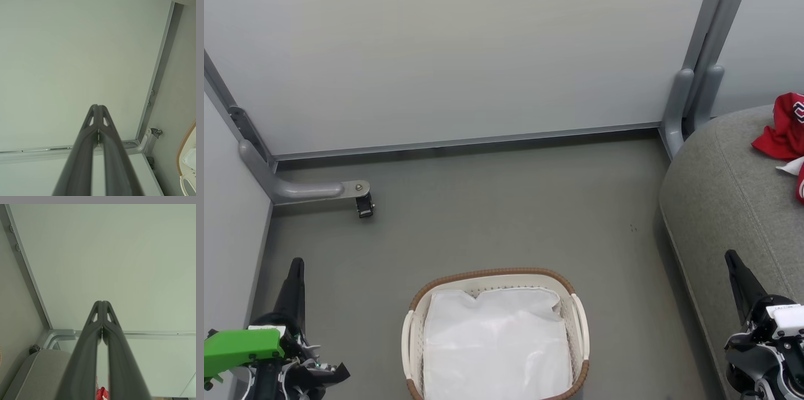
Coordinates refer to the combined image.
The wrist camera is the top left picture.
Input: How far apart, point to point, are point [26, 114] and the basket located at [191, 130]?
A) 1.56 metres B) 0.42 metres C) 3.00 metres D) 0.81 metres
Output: D)
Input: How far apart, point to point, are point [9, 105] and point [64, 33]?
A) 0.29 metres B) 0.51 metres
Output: B)
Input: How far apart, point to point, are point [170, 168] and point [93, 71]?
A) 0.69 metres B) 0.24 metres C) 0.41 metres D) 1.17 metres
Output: A)
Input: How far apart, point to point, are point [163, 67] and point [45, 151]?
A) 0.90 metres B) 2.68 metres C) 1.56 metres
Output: A)
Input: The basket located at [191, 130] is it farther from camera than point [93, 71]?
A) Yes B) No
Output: B)
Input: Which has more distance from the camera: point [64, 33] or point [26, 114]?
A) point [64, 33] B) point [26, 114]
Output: B)
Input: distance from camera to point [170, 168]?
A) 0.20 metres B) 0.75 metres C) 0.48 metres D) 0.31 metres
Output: B)
